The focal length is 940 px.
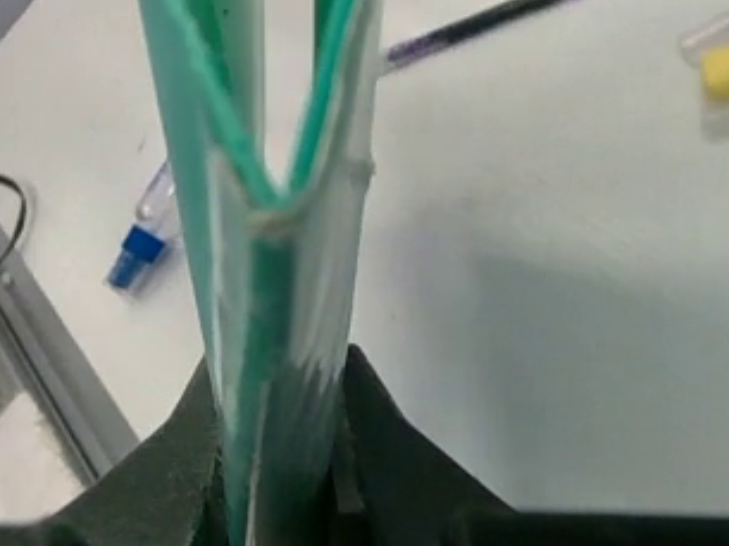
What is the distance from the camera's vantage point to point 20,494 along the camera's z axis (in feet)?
1.731

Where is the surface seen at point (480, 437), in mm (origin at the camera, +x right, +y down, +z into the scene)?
(49, 70, 410)

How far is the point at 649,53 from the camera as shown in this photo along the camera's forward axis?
0.445 metres

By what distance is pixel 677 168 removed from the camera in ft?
1.360

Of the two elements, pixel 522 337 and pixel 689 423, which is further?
pixel 522 337

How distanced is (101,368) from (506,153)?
0.266 m

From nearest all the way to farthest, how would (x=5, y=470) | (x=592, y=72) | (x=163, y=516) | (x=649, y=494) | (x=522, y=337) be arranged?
(x=163, y=516) < (x=649, y=494) < (x=522, y=337) < (x=592, y=72) < (x=5, y=470)

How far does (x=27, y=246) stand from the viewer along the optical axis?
638 millimetres

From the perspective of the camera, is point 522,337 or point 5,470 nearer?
point 522,337

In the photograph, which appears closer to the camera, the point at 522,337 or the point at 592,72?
the point at 522,337

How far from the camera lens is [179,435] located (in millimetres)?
102

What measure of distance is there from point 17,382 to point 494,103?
33.1cm

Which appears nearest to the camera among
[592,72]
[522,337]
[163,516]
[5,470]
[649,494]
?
[163,516]

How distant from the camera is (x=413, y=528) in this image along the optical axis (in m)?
0.078

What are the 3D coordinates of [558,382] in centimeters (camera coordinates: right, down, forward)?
(8.0, 4.5, 40.3)

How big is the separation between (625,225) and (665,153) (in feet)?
0.122

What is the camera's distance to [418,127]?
1.637 feet

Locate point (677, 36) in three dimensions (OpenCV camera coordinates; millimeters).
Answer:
(145, -110, 441)

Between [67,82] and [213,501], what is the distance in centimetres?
66.8

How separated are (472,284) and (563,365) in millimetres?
61

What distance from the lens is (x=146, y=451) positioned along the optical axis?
9.7 cm

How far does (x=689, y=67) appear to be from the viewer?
0.432m

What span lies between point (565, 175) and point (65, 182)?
1.201ft
